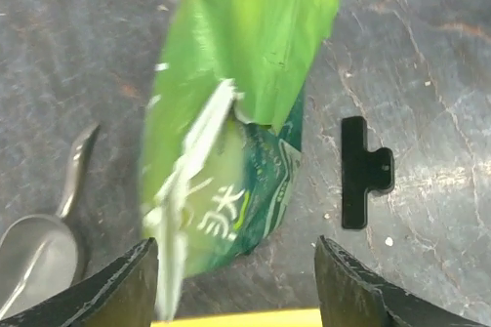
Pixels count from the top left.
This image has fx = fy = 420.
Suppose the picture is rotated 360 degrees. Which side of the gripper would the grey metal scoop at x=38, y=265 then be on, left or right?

left

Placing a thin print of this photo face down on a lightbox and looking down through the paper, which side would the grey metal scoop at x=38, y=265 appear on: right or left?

right

